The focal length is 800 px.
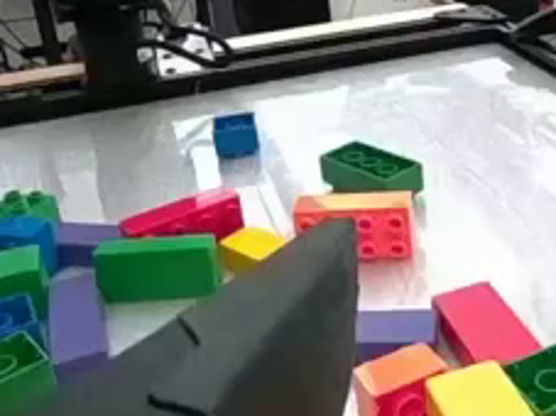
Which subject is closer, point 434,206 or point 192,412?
point 192,412

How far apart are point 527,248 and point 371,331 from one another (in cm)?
11.0

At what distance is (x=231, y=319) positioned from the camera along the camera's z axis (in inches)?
3.03

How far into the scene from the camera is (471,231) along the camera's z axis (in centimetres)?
43.8

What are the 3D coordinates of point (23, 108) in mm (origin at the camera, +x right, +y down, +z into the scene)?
(-206, -85, 715)

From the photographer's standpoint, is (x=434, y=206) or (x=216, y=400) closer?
(x=216, y=400)

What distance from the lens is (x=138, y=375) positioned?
6.8cm

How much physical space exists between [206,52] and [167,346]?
29.64 inches

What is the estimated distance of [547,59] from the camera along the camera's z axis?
678 millimetres

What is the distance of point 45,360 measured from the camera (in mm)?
373

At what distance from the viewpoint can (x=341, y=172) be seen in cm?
49.8

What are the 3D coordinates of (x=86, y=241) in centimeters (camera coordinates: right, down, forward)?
(-9.9, 1.6, 46.4)

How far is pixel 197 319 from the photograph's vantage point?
7.8cm

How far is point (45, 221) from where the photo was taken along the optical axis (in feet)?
1.597

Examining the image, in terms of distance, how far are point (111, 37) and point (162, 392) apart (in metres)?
0.691

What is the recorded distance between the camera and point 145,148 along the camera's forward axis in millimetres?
622

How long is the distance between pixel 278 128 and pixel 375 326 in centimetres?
28.6

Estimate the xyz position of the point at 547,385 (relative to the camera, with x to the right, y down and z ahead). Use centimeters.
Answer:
(10.4, 7.0, 30.2)

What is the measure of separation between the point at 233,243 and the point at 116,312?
66 millimetres

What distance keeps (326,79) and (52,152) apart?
0.230 m
